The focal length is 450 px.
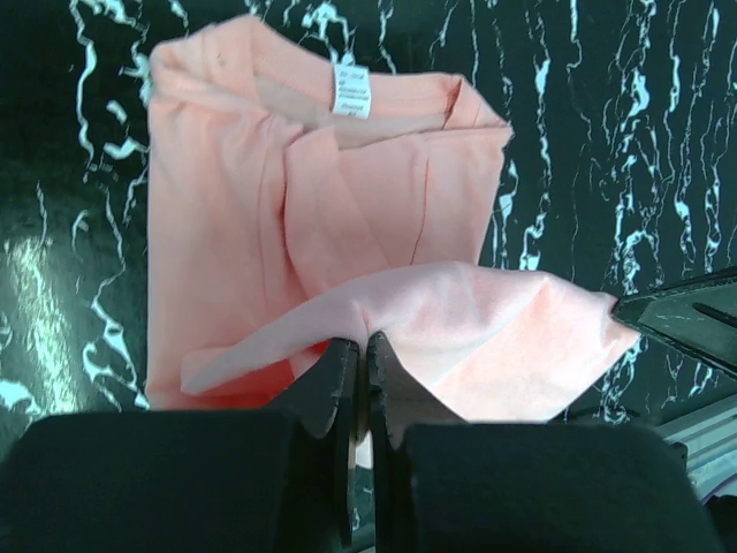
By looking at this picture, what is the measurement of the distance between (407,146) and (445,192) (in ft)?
0.15

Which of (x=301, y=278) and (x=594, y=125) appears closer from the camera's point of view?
(x=301, y=278)

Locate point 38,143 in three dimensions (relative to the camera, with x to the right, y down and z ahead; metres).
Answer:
(-0.177, -0.073, 0.237)

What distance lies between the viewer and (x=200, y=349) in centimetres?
27.4

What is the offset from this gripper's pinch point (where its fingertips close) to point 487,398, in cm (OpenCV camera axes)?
(6.4, 4.3, 8.9)

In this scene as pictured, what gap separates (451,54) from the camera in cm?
33.2

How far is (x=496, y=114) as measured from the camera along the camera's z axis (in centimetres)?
35.8

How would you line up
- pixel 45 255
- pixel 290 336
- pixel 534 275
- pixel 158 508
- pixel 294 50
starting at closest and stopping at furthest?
pixel 158 508 < pixel 290 336 < pixel 534 275 < pixel 45 255 < pixel 294 50

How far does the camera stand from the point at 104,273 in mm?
260

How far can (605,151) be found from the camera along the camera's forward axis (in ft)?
1.36

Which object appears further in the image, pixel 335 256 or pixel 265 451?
pixel 335 256

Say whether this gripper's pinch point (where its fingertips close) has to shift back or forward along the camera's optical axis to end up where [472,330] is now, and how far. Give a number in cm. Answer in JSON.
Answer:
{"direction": "forward", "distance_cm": 2.9}

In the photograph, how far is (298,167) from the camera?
0.28 m

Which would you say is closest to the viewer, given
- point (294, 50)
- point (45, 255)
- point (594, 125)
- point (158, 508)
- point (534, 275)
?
point (158, 508)

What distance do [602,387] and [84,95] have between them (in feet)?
1.68

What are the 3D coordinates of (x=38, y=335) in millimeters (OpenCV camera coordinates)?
(-188, 31, 251)

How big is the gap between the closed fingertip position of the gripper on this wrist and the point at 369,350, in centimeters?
3.0

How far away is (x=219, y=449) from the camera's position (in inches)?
1.26

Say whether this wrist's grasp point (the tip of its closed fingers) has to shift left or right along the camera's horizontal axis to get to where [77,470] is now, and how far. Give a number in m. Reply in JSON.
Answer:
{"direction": "left", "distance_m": 0.019}

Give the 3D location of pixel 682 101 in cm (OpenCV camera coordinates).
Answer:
(31.7, -18.1, 45.1)

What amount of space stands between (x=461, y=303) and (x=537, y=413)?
0.12 meters

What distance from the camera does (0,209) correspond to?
0.771 ft

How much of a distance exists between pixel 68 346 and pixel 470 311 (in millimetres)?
231

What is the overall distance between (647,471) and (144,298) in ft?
0.94

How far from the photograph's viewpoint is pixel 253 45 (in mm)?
271

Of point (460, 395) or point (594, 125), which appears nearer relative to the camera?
point (460, 395)
